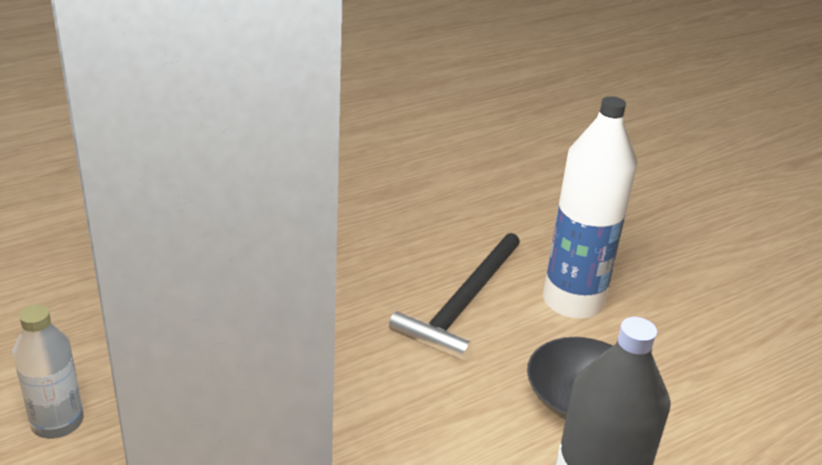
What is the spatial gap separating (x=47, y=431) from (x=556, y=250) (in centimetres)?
67.2

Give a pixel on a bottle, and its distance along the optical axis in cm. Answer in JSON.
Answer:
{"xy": [590, 214], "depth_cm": 121.9}

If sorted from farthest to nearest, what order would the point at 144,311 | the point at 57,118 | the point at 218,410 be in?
the point at 57,118, the point at 218,410, the point at 144,311

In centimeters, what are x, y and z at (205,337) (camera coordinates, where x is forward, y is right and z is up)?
(77.8, -16.8, -8.6)

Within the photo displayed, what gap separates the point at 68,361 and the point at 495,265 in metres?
0.601

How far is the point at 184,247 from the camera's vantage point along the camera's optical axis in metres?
0.724

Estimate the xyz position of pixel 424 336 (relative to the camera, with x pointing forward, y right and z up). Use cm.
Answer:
(123.7, 1.7, -13.5)

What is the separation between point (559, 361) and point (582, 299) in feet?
0.386

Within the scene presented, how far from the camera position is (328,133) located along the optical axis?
0.686 metres

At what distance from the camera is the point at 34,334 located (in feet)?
3.326

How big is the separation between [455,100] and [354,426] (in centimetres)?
87.0

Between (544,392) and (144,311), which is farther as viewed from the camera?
(544,392)

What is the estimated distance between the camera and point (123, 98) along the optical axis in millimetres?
647

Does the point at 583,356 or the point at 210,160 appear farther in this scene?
the point at 583,356

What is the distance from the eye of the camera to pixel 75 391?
107.4cm

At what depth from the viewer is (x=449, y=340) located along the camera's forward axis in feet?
4.018

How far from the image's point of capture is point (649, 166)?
1672mm

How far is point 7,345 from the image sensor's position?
1.203 meters
